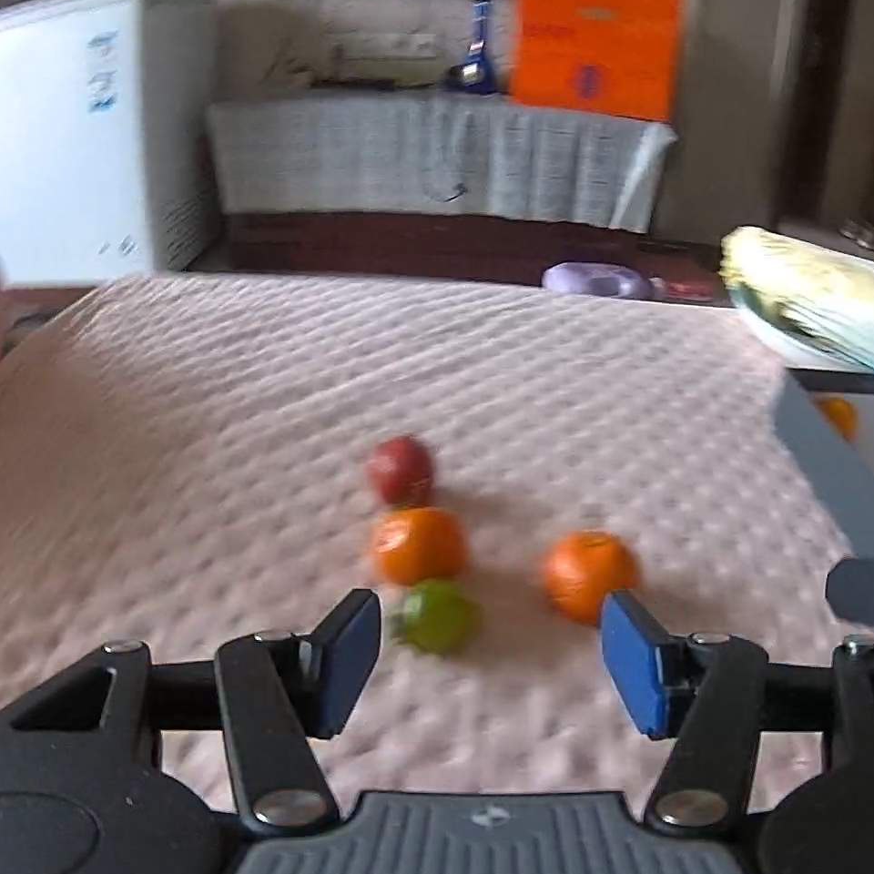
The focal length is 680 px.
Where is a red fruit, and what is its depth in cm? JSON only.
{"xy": [401, 468], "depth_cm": 31.2}
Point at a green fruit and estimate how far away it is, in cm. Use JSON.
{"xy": [438, 614], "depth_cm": 24.6}
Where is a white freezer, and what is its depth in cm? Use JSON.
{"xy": [40, 149], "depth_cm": 139.1}
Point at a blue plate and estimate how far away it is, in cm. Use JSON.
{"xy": [760, 326], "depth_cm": 48.5}
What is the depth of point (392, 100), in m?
1.58
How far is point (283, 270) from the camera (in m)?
1.86
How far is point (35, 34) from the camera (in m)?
1.20
